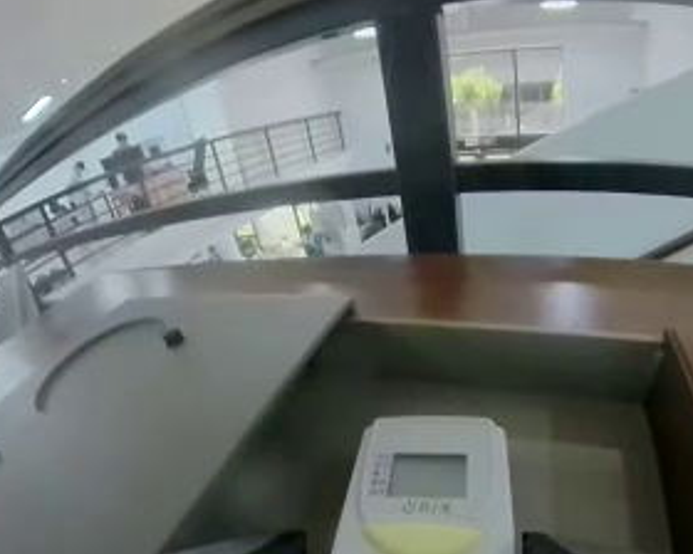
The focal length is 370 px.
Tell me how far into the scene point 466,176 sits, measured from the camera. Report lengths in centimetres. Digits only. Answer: 37.7
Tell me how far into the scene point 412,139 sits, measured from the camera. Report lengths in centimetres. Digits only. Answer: 37.2
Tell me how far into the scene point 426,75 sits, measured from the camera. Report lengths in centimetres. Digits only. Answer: 33.8
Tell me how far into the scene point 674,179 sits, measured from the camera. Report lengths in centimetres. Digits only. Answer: 27.7
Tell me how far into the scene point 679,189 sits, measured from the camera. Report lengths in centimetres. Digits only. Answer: 27.7
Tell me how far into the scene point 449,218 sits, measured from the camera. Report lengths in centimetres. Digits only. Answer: 39.2
